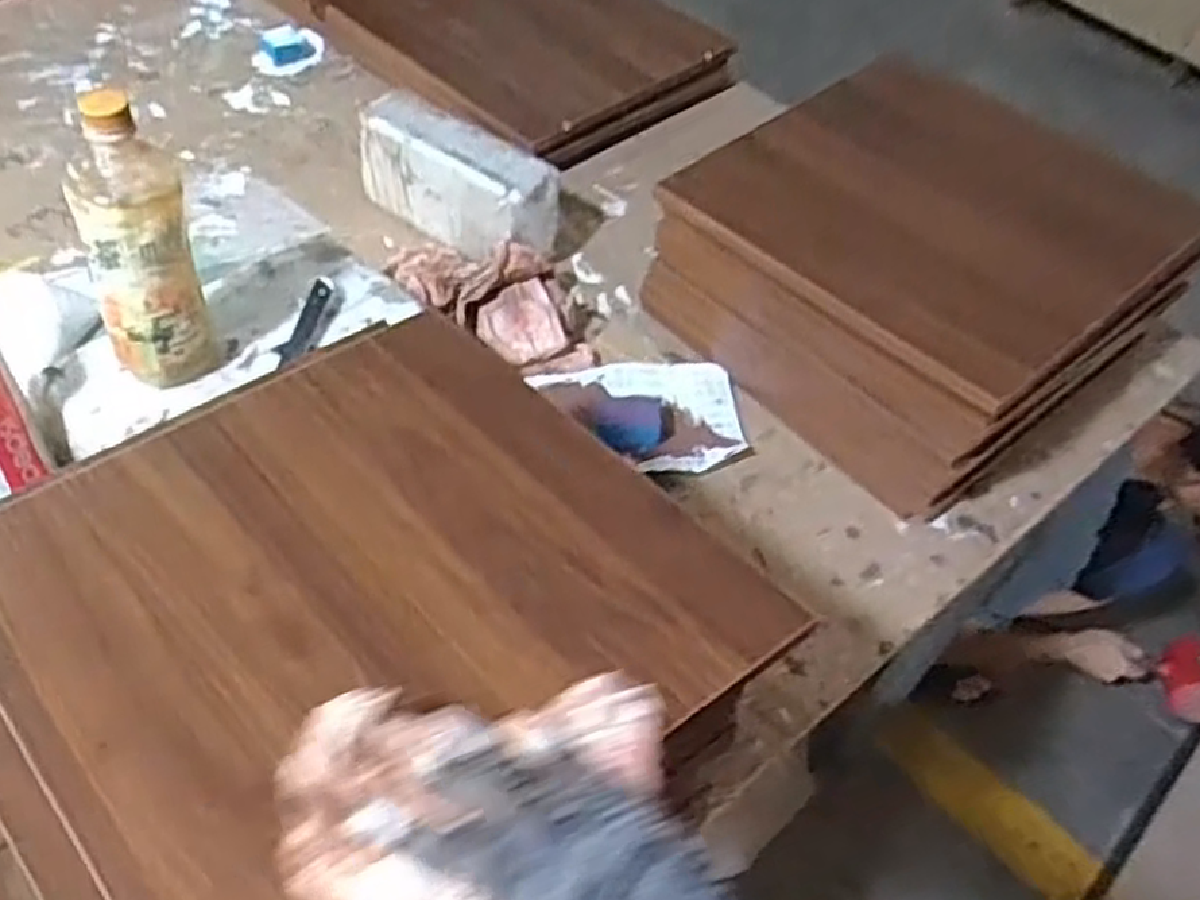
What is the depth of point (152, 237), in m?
0.669
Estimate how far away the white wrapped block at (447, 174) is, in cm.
99.6
